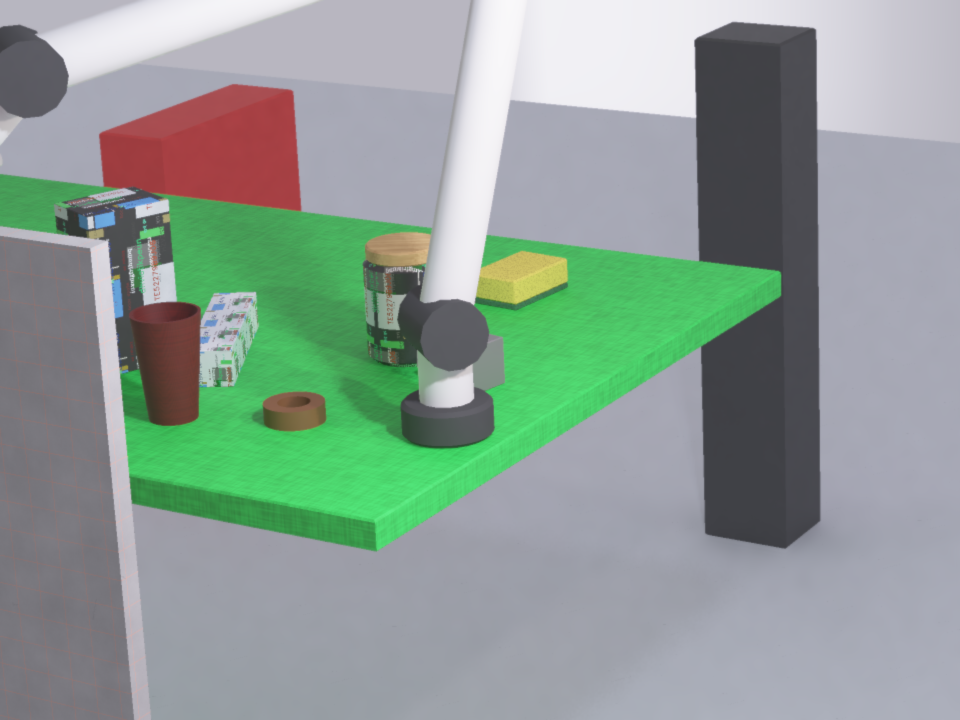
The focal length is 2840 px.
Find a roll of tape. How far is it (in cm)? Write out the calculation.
Position in the image: (294, 411)
Edge pixels: (263, 411), (325, 411)
Span in the image = 325 - 263 = 62 px
Real span ~ 5.8 cm
Distance from the camera = focal length * real span / span in the image = 2840 * 5.8 / 62 = 265.7 cm
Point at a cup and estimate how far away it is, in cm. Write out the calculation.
Position in the image: (169, 360)
Edge pixels: (165, 302), (165, 425)
Span in the image = 425 - 302 = 123 px
Real span ~ 12.0 cm
Distance from the camera = focal length * real span / span in the image = 2840 * 12.0 / 123 = 277.1 cm
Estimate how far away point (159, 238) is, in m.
2.850
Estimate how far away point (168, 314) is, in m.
2.727
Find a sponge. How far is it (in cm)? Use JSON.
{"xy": [521, 280], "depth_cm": 299.9}
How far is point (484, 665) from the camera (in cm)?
433.7
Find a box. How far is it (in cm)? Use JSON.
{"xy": [226, 337], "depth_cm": 283.3}
